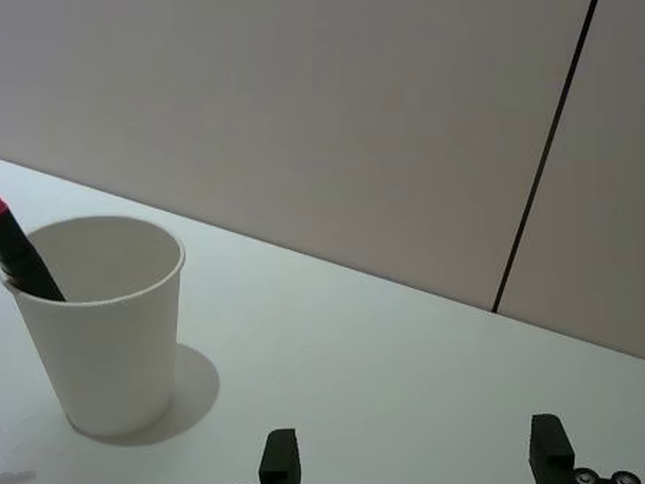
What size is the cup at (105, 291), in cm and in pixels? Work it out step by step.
Physical span ≈ 13.1 cm
Endpoints: (71, 219), (163, 413)
Apparent span = √((163 - 71)² + (413 - 219)²) = 215 px
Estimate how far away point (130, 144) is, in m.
0.534
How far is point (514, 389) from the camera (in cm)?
44.3
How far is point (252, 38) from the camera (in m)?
0.448
